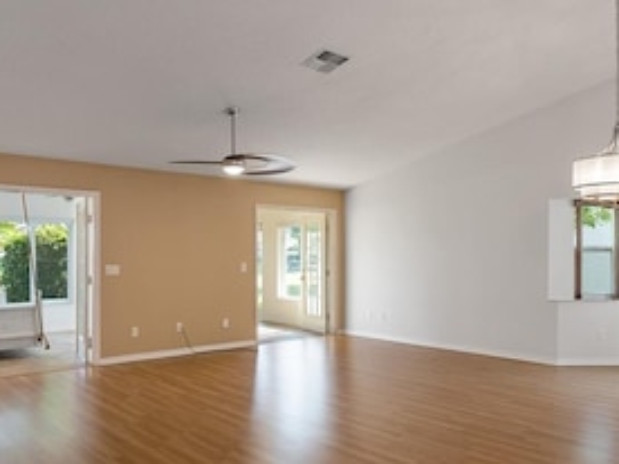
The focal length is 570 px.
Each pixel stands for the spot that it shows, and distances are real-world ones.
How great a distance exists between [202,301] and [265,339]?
1.49 metres

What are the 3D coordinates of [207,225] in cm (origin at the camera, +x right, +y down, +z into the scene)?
(-146, -7, 832)

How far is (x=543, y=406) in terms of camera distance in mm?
4979

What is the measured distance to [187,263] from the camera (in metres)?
8.08

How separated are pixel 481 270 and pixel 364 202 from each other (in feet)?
8.42

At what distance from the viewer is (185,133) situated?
6.36 metres

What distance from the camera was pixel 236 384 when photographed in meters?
6.02

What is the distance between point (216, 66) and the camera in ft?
15.8

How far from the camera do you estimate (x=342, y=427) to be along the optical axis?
442 cm

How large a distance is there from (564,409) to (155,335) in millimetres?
5129

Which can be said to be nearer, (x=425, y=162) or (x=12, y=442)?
(x=12, y=442)

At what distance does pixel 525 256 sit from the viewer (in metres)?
7.20

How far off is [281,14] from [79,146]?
3.37 meters

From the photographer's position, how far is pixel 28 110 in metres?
5.36

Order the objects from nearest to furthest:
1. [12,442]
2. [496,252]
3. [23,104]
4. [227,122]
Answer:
[12,442] → [23,104] → [227,122] → [496,252]

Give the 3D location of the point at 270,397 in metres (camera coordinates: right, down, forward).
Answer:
(-0.37, 1.60, 5.40)

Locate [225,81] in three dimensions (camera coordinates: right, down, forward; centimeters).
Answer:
(-73, -131, 514)

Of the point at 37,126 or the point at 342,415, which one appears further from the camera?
the point at 37,126

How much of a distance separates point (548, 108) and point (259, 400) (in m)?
4.88

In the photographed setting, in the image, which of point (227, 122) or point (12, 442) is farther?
point (227, 122)

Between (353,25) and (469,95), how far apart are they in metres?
2.44

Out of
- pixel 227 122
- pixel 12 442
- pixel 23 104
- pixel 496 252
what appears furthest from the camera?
pixel 496 252

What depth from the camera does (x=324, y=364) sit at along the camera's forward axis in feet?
23.3
